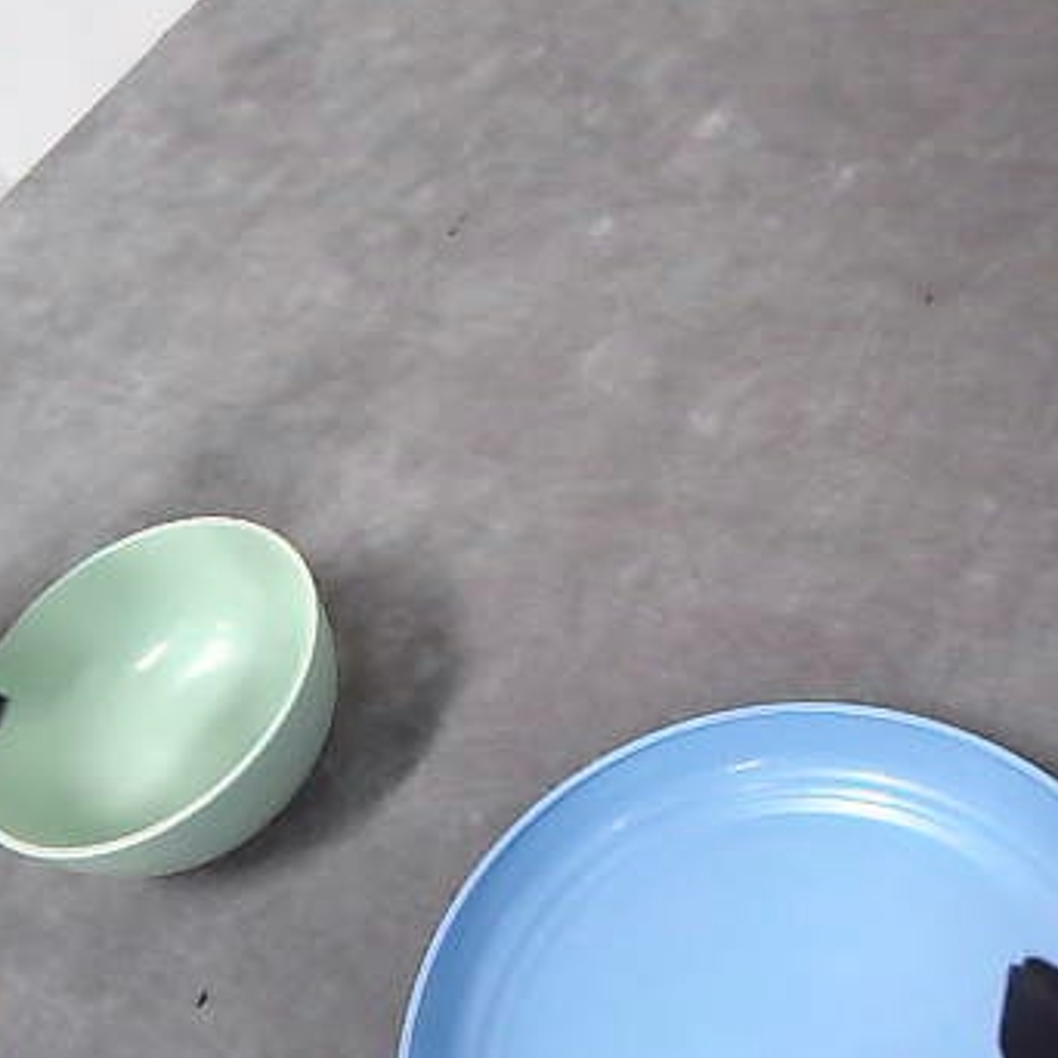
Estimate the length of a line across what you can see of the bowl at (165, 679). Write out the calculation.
Physical span ≈ 13.1 cm
Edge pixels: (14, 848), (303, 560)
Apparent span = sqrt((303 - 14)^2 + (848 - 560)^2) = 408 px
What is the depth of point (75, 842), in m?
0.47
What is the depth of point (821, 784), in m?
0.40
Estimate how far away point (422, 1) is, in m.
0.78
